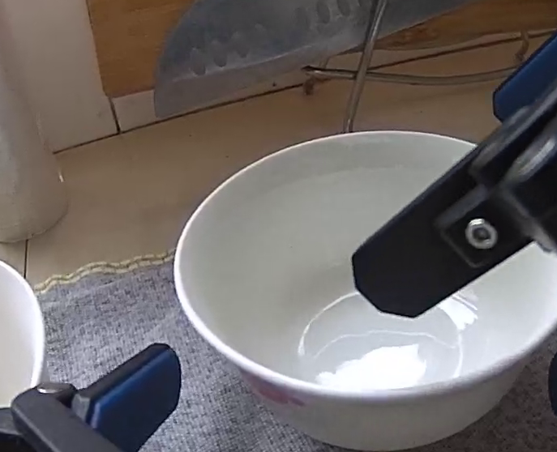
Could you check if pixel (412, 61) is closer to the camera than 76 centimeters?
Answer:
yes
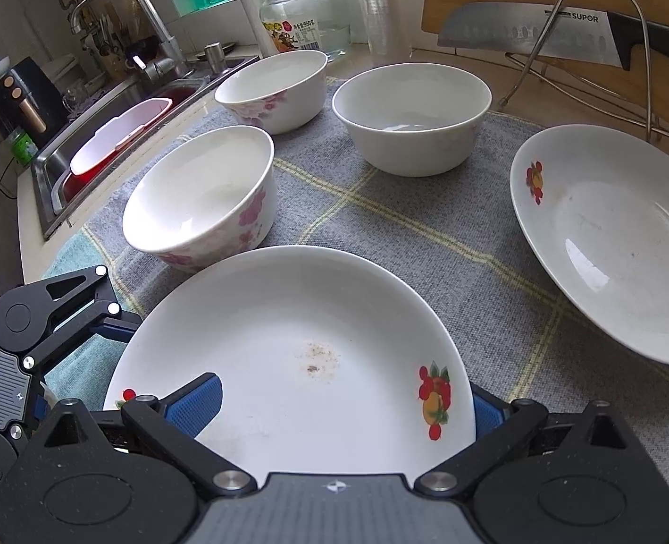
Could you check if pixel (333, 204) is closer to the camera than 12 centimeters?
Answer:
no
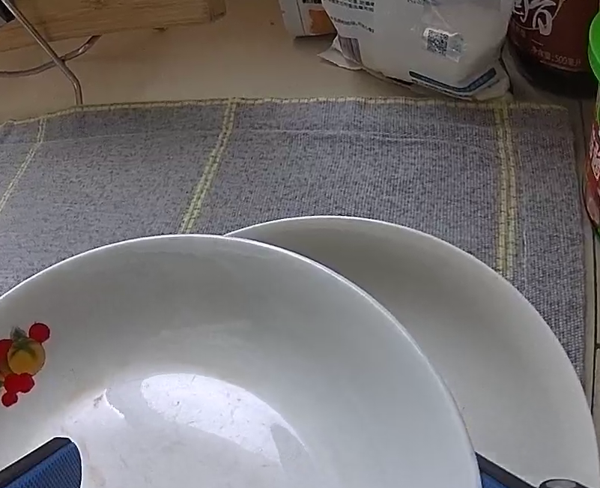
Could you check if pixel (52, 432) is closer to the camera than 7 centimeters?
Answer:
no
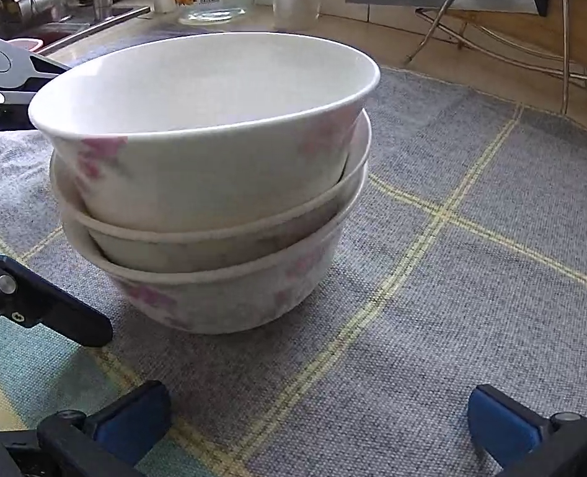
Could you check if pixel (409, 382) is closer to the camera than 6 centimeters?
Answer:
no
